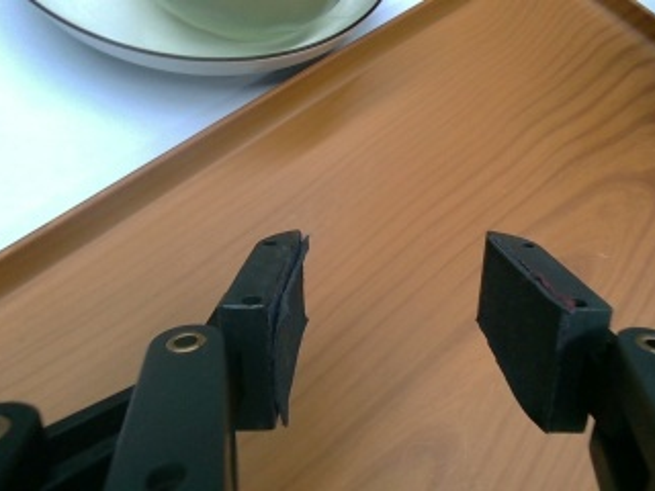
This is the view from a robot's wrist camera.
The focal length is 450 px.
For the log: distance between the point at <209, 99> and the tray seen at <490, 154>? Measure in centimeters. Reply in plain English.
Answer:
Roughly 13 cm.
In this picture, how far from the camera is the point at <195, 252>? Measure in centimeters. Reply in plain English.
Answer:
Estimated at 17 cm.
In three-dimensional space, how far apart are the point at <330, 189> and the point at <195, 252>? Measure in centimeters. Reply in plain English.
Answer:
approx 6 cm
